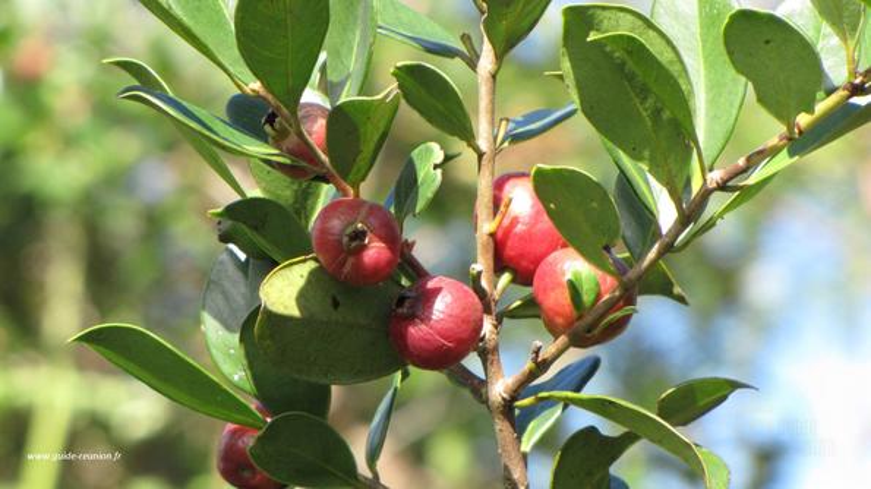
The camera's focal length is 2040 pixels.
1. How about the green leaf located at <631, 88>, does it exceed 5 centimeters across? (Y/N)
N
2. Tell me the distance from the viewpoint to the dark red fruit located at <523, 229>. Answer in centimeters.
53.3 centimeters
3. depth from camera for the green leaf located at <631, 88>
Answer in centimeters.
49.8 centimeters
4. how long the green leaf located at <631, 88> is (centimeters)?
4.9 centimeters
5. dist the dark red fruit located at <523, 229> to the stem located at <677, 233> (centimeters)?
4.4 centimeters
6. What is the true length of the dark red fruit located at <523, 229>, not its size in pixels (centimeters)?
2.9 centimeters
